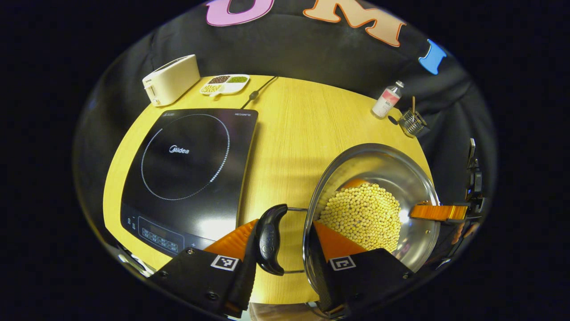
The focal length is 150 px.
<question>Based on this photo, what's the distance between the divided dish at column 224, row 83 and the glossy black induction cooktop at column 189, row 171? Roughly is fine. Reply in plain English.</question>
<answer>Straight-line distance, the divided dish at column 224, row 83 to the glossy black induction cooktop at column 189, row 171: 37 cm.</answer>
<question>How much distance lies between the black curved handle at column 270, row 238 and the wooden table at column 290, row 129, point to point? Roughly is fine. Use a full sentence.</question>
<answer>The estimated distance from the wooden table at column 290, row 129 to the black curved handle at column 270, row 238 is 26 cm.</answer>
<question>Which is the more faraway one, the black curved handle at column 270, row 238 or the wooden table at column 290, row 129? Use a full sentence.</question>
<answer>Of the two, the black curved handle at column 270, row 238 and the wooden table at column 290, row 129, the farther is the wooden table.</answer>
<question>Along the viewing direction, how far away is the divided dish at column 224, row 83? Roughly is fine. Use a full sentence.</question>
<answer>The divided dish at column 224, row 83 sits 37 cm from the camera.</answer>
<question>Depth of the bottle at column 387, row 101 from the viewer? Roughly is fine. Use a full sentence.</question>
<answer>As far as I can tell, the bottle at column 387, row 101 is 32 cm from the camera.</answer>
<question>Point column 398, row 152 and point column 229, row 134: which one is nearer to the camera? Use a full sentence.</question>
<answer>For point column 398, row 152 versus point column 229, row 134, closer to the camera is point column 398, row 152.</answer>
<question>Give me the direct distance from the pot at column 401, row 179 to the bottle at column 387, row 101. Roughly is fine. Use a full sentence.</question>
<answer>As the crow flies, the pot at column 401, row 179 to the bottle at column 387, row 101 is 30 cm.</answer>
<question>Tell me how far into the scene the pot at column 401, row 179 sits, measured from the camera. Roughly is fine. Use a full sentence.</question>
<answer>The scene depth at the pot at column 401, row 179 is 19 cm.</answer>
